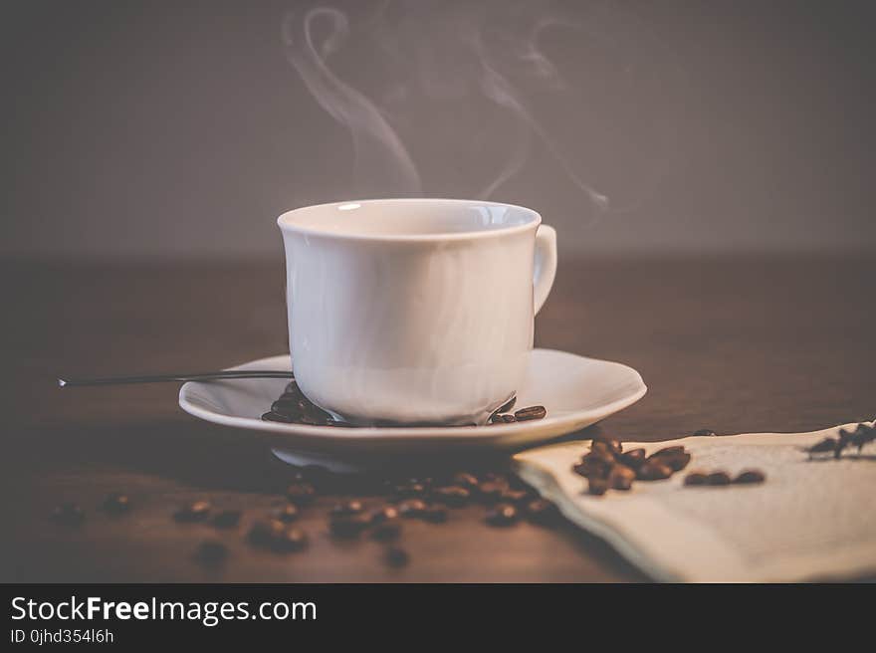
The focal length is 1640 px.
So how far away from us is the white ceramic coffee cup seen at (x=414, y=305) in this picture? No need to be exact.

504 mm

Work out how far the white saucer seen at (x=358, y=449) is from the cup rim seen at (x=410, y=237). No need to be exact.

67 mm

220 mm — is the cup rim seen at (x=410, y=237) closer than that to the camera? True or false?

False

